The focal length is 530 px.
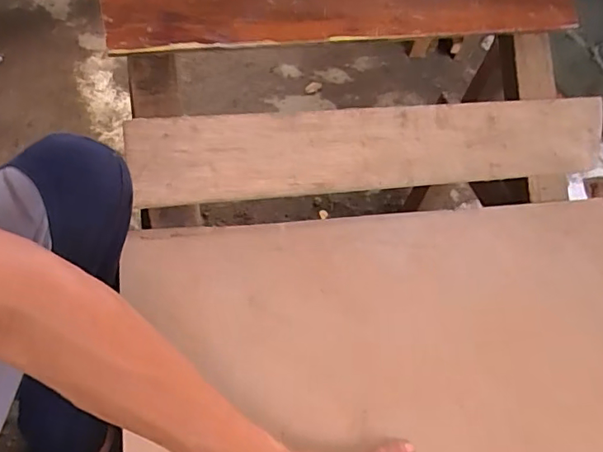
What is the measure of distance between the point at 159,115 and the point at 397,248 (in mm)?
322

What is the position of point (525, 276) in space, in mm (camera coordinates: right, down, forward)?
(259, 57, 668)

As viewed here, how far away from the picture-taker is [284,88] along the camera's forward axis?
133.7cm

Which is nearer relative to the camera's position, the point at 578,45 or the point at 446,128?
the point at 446,128

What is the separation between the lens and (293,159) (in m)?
0.626

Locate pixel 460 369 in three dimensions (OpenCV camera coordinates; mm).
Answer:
(167, 150, 607)

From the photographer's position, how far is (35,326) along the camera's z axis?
0.321 m

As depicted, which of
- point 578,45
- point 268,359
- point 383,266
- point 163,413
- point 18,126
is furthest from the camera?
point 578,45

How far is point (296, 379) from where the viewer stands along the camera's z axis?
542mm

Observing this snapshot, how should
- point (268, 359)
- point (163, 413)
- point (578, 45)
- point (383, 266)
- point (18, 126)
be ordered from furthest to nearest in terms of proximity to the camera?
point (578, 45)
point (18, 126)
point (383, 266)
point (268, 359)
point (163, 413)

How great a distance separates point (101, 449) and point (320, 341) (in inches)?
12.61

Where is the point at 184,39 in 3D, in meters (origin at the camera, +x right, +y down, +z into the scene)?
(-0.138, -0.220, 0.594)

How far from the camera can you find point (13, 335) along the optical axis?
1.045 feet

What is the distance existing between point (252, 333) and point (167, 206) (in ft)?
0.553

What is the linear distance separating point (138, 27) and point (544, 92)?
0.560 meters

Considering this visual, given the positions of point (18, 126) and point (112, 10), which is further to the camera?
point (18, 126)

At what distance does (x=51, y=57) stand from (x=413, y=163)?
3.201 ft

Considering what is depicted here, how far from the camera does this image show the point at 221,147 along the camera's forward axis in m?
0.603

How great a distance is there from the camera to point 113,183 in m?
0.474

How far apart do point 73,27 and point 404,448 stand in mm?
1275

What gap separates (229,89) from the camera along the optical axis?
4.361 feet

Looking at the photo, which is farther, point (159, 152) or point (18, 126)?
point (18, 126)

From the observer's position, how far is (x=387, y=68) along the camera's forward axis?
1444mm
